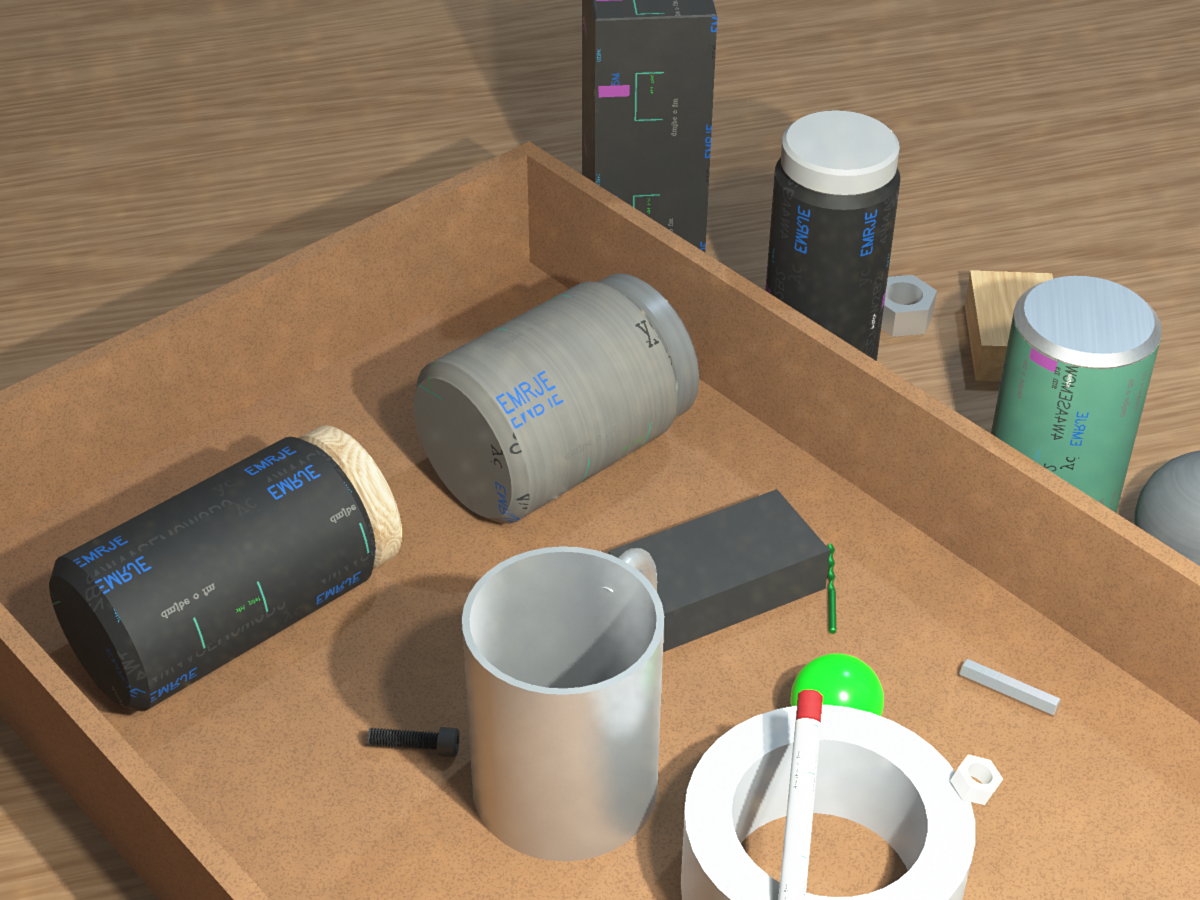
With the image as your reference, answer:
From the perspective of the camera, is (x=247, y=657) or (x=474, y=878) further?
(x=247, y=657)

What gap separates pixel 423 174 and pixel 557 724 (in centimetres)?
52.3

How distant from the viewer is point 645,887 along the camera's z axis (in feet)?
2.54

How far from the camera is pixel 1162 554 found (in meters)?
0.82

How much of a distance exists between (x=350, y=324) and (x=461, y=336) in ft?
0.20

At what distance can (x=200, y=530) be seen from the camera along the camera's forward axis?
2.691ft

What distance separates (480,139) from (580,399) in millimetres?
351

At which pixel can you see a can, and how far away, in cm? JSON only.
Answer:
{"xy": [1078, 380], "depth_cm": 84.9}

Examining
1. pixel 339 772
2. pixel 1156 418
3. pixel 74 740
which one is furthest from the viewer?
pixel 1156 418

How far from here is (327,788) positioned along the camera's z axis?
2.661 feet

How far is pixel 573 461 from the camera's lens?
35.43 inches

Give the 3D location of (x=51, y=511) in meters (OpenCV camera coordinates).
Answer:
(-0.269, 0.030, 0.937)

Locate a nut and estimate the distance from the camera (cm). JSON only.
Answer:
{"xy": [980, 772], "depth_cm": 75.5}

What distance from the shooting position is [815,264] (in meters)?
0.95

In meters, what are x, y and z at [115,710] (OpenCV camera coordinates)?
(-0.213, 0.115, 0.843)

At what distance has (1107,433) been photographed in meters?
0.87

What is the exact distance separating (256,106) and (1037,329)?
0.58 m

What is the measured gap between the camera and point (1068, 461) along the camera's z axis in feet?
2.89

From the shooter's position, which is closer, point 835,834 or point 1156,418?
point 835,834
